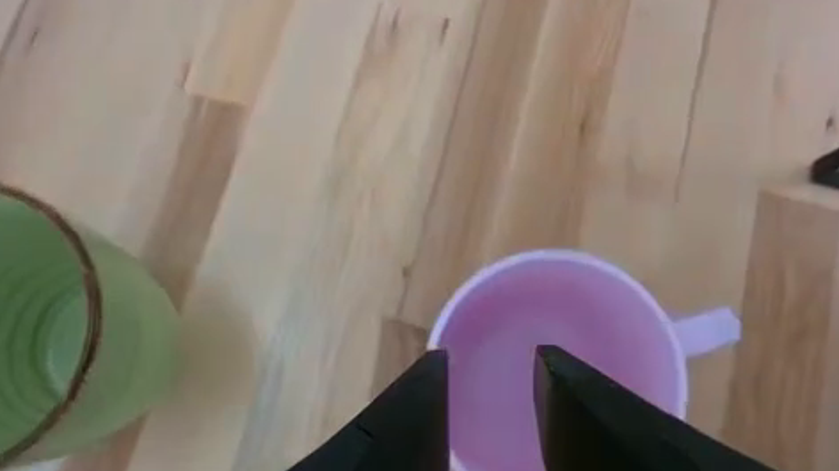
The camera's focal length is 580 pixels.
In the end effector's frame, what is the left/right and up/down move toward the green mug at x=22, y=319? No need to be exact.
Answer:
left by 0.18 meters, down by 0.04 meters
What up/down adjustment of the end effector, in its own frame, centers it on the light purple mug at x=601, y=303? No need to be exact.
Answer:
down by 0.03 meters
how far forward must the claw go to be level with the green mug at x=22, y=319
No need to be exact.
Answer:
roughly 0.11 meters
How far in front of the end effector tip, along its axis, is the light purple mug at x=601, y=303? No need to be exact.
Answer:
roughly 0.10 meters
